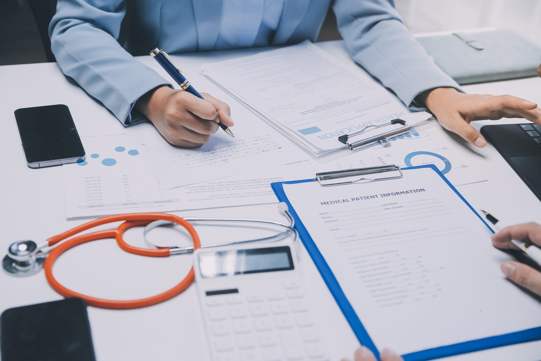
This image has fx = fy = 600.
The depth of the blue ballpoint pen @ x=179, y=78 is 69.4 centimetres.
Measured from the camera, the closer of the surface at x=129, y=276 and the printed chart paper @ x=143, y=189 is the surface at x=129, y=276.
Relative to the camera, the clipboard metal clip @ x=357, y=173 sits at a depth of 67.2 centimetres.
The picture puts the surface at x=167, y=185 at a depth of 64.5 centimetres.
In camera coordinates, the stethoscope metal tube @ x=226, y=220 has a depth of 60.3 centimetres.
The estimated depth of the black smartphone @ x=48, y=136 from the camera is 68.5 centimetres.
